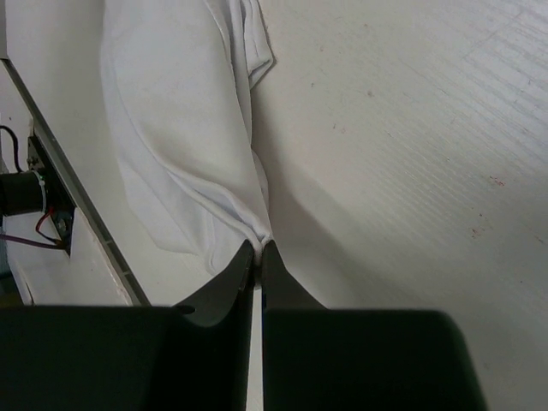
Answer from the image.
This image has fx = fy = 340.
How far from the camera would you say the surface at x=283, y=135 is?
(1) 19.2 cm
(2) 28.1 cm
(1)
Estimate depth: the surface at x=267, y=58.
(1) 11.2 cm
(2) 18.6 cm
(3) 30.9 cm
(2)
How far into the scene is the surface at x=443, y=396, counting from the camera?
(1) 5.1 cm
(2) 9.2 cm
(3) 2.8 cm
(3)
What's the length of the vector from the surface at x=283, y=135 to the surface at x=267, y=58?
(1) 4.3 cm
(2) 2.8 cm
(1)
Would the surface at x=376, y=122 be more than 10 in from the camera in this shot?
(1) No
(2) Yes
(1)
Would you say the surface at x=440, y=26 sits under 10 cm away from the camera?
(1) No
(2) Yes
(1)
